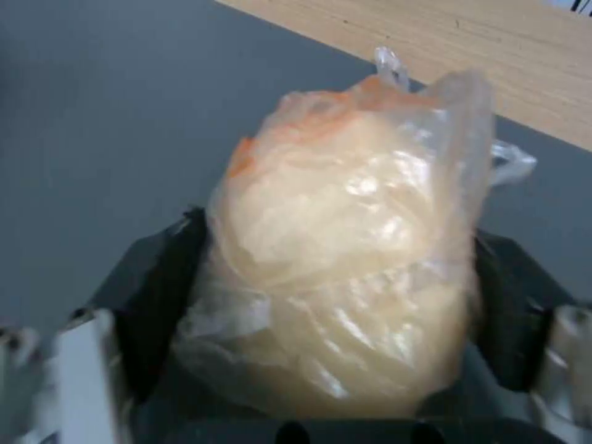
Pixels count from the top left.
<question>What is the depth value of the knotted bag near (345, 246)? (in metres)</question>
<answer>It's about 0.084 metres away.</answer>
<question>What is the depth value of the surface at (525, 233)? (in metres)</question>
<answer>It's about 0.148 metres away.</answer>
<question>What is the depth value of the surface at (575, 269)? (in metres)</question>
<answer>It's about 0.141 metres away.</answer>
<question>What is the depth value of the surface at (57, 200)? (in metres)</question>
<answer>It's about 0.125 metres away.</answer>
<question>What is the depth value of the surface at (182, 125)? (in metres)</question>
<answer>It's about 0.156 metres away.</answer>
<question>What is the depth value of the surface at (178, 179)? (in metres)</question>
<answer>It's about 0.137 metres away.</answer>
